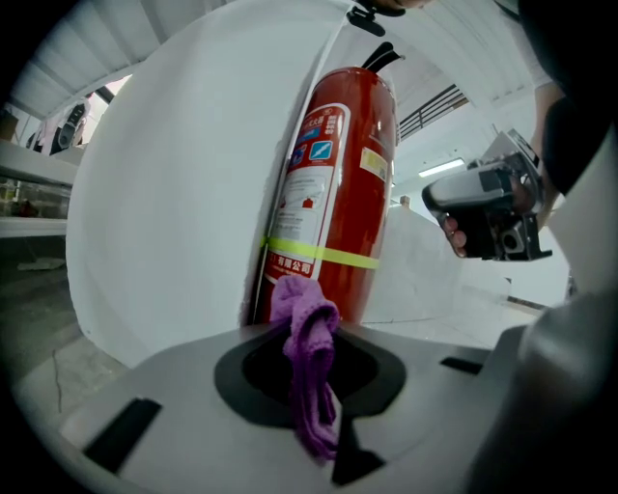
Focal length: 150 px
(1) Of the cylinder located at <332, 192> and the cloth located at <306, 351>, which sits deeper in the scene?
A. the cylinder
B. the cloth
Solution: A. the cylinder
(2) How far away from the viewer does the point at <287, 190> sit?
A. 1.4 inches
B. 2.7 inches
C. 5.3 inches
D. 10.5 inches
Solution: C. 5.3 inches
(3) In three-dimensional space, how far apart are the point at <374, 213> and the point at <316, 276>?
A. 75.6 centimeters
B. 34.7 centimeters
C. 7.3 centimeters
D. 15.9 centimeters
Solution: C. 7.3 centimeters
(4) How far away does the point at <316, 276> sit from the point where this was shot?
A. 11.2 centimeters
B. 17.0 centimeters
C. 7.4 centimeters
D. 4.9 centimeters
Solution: A. 11.2 centimeters
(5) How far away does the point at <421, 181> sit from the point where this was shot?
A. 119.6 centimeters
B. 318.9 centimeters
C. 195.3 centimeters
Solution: B. 318.9 centimeters
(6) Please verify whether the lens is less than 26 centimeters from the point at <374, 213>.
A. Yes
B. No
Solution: A. Yes
